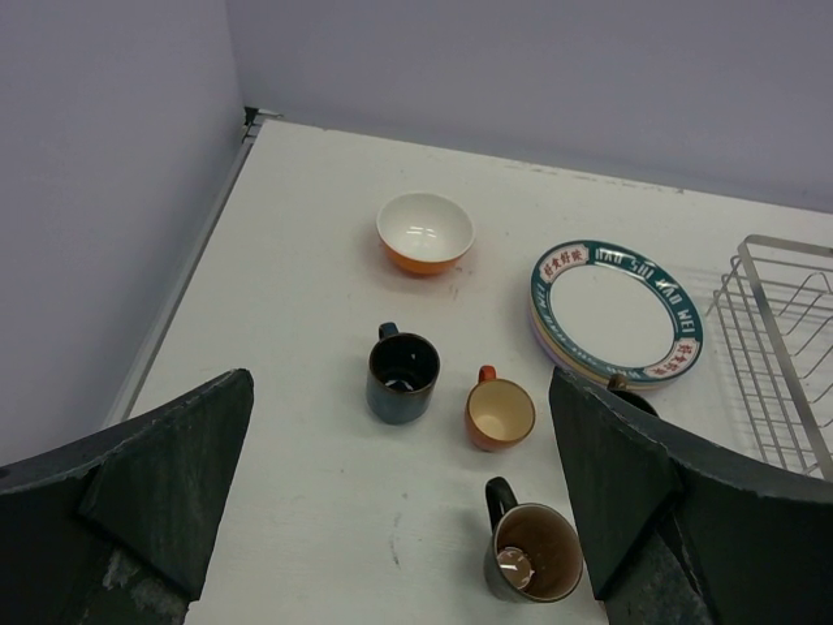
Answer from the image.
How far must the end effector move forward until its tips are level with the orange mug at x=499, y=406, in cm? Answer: 18 centimetres.
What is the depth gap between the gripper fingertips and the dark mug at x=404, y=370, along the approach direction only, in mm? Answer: 215 millimetres.
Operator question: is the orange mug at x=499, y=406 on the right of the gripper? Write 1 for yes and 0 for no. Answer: 1
